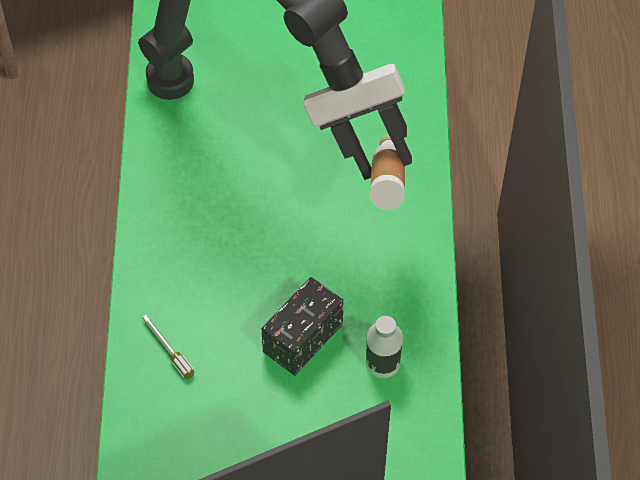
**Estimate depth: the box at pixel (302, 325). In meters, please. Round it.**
2.4 meters

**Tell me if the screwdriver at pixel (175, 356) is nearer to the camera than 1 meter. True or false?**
False

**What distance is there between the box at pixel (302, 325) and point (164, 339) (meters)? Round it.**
0.2 meters

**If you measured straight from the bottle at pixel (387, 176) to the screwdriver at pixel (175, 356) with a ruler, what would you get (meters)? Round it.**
0.4 meters

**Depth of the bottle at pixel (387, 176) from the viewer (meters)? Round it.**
2.3 meters

